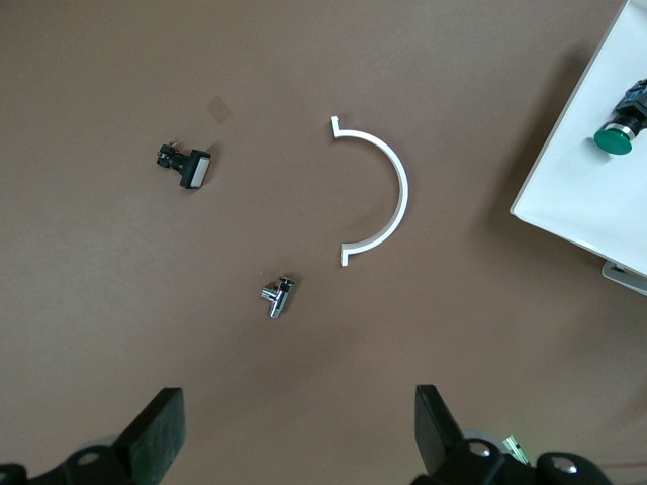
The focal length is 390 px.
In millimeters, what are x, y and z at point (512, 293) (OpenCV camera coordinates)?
(262, 66, 551)

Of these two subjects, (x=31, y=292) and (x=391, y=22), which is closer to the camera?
(x=391, y=22)

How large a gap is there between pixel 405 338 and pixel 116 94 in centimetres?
51.2

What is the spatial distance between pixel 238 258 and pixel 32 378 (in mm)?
372

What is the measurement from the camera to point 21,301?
0.562m

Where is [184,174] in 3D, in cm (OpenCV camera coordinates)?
(-17.9, -9.2, 49.3)

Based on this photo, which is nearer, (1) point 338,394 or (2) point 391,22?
(2) point 391,22

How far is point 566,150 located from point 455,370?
33.3cm

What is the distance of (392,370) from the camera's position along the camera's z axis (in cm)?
57.8

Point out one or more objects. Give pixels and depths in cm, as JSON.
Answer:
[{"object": "drawer", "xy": [576, 203], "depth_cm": 45.0}, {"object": "button", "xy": [616, 131], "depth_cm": 40.8}]

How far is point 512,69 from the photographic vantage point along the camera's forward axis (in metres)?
0.490

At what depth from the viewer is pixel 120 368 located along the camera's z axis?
1.910ft

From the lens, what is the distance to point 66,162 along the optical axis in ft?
1.705

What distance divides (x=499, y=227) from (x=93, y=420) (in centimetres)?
67.0

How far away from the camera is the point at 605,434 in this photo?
23.41 inches

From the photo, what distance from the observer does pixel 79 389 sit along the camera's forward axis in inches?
23.23

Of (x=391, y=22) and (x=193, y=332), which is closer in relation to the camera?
(x=391, y=22)

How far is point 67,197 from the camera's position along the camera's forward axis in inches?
20.85
